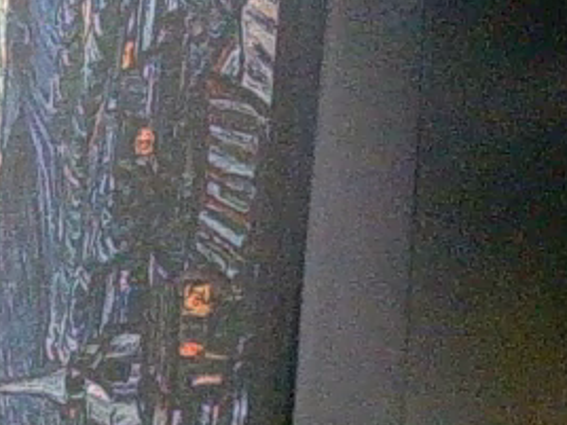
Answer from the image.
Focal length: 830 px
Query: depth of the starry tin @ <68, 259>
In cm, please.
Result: Around 11.0cm.
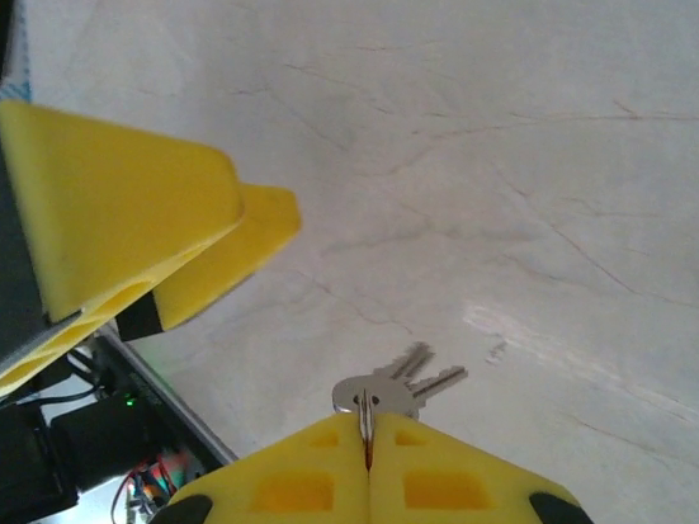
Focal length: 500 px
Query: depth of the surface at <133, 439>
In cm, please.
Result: Around 38.7cm.
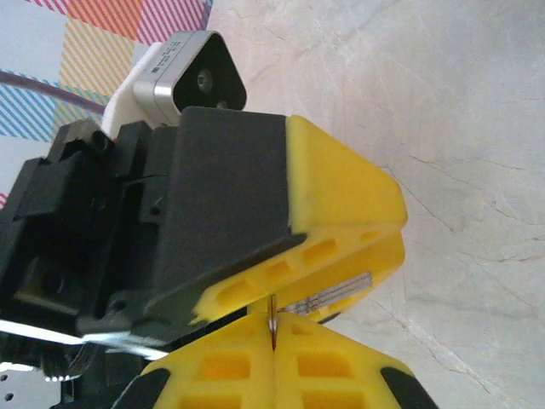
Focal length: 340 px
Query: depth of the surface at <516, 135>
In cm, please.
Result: Around 16.9cm.
